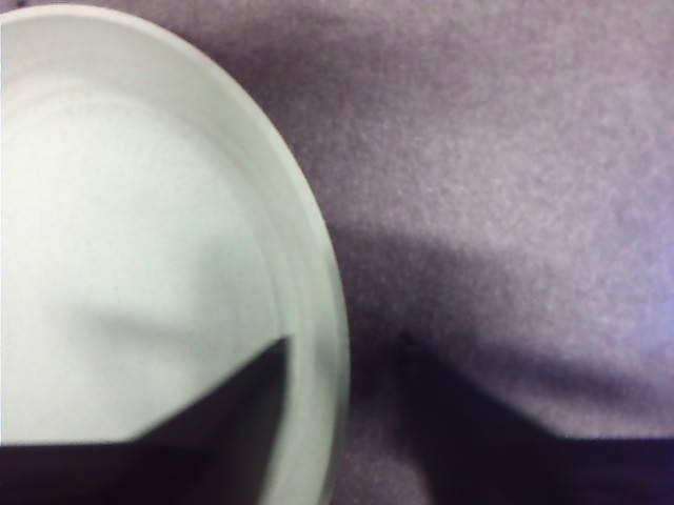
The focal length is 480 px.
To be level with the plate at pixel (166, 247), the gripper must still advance 30 mm.
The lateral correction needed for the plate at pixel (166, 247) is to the left.
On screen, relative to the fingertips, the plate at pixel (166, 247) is higher.
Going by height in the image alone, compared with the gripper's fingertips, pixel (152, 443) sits lower.
